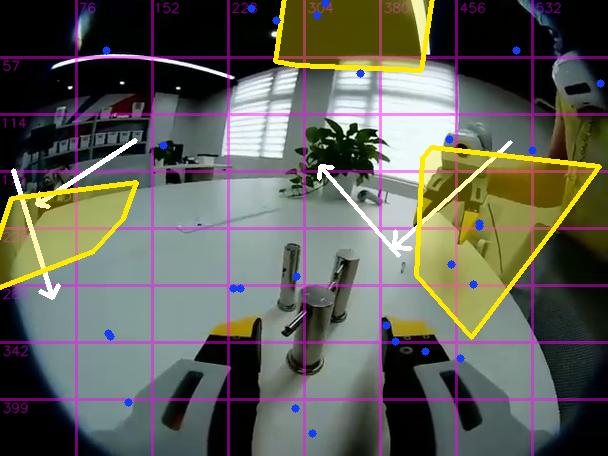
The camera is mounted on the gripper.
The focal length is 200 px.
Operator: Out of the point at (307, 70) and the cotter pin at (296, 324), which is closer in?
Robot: the cotter pin at (296, 324)
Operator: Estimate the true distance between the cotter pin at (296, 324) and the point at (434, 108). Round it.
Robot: 2.74 meters
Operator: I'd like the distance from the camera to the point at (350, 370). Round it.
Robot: 0.12 meters
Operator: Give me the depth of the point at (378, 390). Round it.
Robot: 0.10 meters
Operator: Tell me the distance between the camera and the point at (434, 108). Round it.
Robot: 1.82 meters
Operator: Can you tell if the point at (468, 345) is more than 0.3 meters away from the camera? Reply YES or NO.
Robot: NO
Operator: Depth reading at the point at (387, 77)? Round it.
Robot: 1.98 meters
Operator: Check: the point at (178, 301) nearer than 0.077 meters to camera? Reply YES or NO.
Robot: NO
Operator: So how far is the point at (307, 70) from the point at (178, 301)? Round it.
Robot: 3.48 meters
